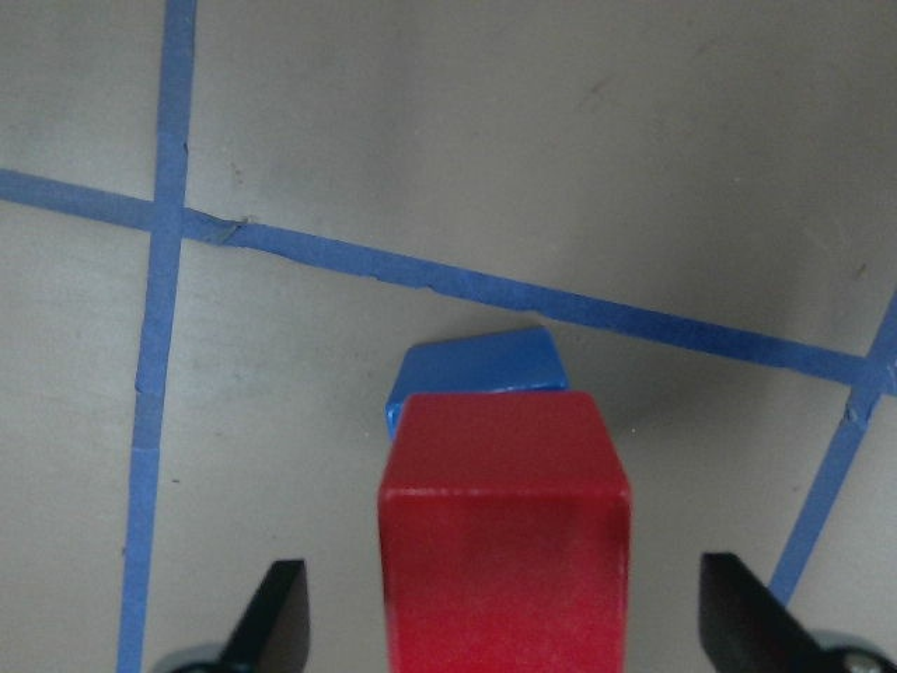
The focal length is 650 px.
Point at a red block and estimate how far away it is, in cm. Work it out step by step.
Pixel: (506, 487)
Opposite edges: (380, 532), (628, 532)
Apparent size = 628 - 380 = 248 px
Actual size: about 4.6 cm
Depth = focal length * actual size / apparent size = 650 * 4.6 / 248 = 12.1 cm
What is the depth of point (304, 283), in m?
0.213
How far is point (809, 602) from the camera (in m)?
0.241
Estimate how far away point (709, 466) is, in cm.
22.7
